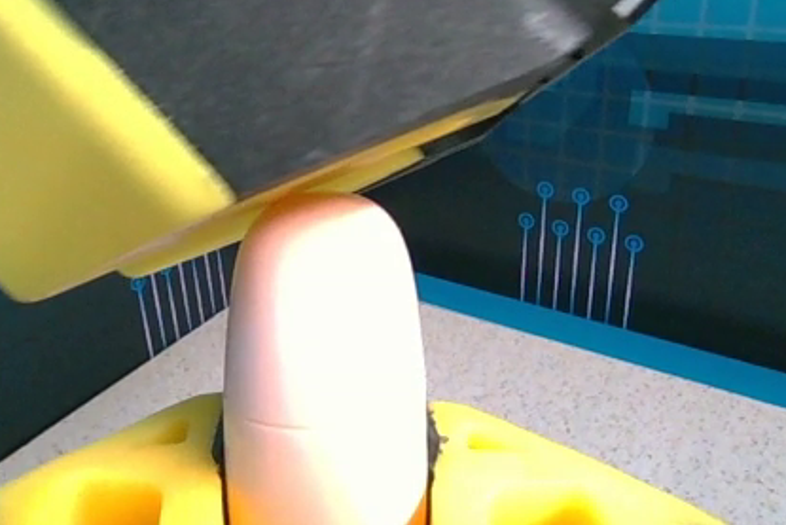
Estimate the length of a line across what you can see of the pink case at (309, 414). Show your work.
Physical size ≈ 1.9 cm
Edge pixels: (224, 414), (427, 414)
Apparent size = 427 − 224 = 203 px
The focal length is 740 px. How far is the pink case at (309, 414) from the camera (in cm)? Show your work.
Distance = focal length × physical size / apparent size = 740 × 1.9 / 203 = 6.9 cm
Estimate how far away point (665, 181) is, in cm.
68.1
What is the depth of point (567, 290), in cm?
77.9
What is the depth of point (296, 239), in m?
0.070
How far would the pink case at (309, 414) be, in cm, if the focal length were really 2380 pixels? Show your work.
Distance = focal length × physical size / apparent size = 2380 × 1.9 / 203 = 22.3 cm
